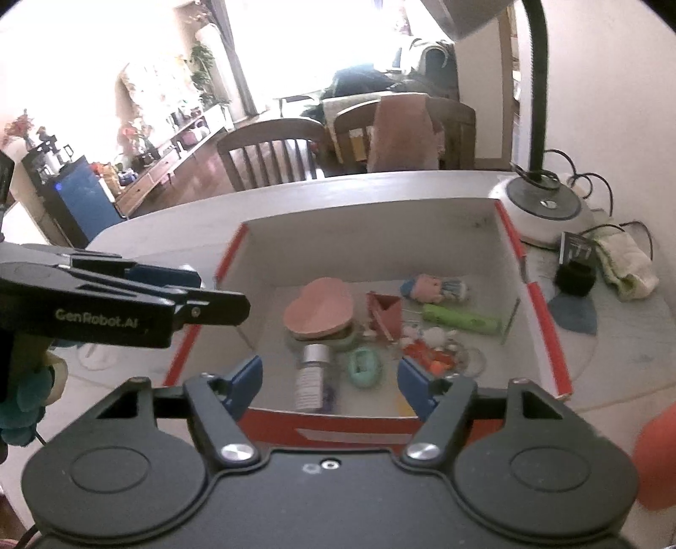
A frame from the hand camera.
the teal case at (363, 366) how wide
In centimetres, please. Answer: It's about 3.0 centimetres across.
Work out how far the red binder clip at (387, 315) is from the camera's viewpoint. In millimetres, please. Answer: The camera is 278 millimetres from the red binder clip at (387, 315).
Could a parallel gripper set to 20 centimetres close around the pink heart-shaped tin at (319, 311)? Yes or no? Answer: Yes.
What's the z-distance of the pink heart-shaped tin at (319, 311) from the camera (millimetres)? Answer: Maybe 305 millimetres.
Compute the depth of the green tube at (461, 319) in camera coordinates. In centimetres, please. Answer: 28.6 centimetres.
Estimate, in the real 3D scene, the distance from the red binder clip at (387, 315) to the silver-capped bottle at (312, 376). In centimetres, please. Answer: They're about 8.5 centimetres apart.
